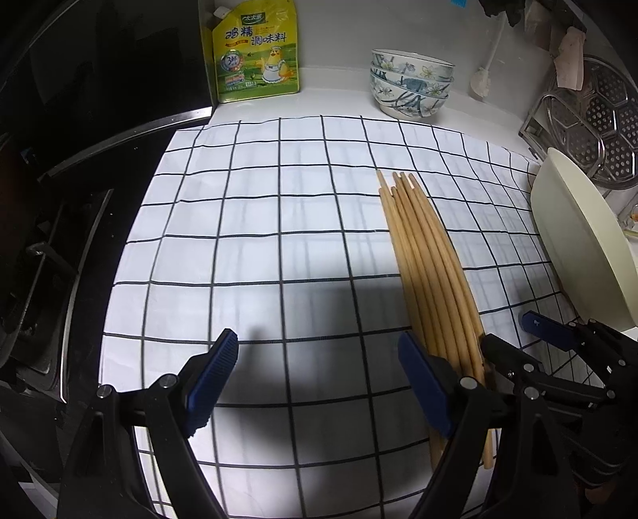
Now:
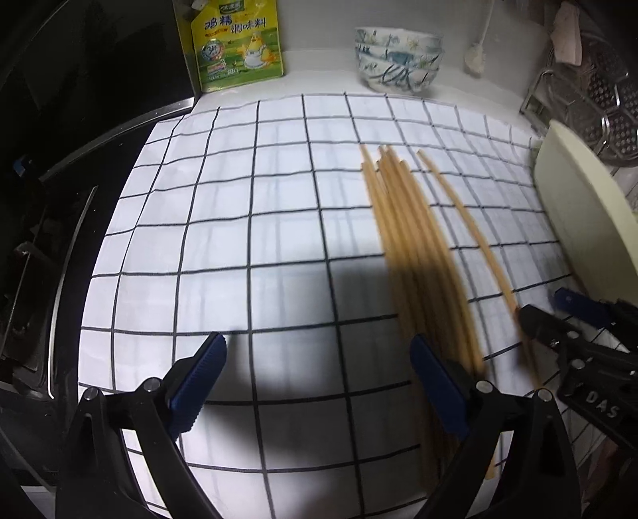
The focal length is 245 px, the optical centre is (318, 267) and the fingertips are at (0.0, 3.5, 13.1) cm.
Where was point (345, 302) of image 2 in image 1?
[367, 315]
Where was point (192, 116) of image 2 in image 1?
[213, 128]
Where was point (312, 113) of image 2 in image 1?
[331, 136]
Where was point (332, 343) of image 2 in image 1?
[357, 351]
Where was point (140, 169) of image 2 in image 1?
[162, 178]
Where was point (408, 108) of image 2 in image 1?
[419, 134]
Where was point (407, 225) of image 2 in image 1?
[420, 247]
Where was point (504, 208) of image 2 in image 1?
[502, 231]
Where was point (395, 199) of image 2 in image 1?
[409, 223]
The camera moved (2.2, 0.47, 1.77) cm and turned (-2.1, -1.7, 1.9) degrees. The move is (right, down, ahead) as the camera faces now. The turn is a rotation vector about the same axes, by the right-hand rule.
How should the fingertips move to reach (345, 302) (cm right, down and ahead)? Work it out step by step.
In image 1: (367, 315)
Lens distortion: small
Without the rotation = (367, 315) rotated by (2.1, 1.7, -1.9) degrees = (376, 304)
Parallax in x = 376 - 345 = 31 px
Pixels from centre = 376 - 318 = 58 px
Depth = (focal length * move right - pixels from centre * move ahead) / parallax = (245 * 2.2 - 58 * 1.77) / 31 = (539 - 102.66) / 31 = 436.34 / 31 = 14.1 cm
Right of the camera = (x - centre x) * depth / focal length = (345 - 318) * 14.1 / 245 = 1.6 cm
Down from the camera = (y - centre y) * depth / focal length = (302 - 267) * 14.1 / 245 = 2.0 cm
From the fingertips = (right, down, depth) - fingertips = (1.6, 2.0, 14.1) - (0.0, 3.5, 13.1) = (1.6, -1.5, 1.0) cm
Is that point where the fingertips would close? maybe
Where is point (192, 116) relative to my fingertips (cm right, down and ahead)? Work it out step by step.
In image 1: (213, 128)
Lens distortion: too large to triangulate
Depth by eye ~ 20.6 cm
Right of the camera ~ -13.9 cm
Down from the camera ~ -16.7 cm
From the fingertips = (right, down, depth) - fingertips = (-13.9, -16.7, 20.6) - (0.0, 3.5, 13.1) = (-13.9, -20.2, 7.5) cm
Is that point where the fingertips would close? no
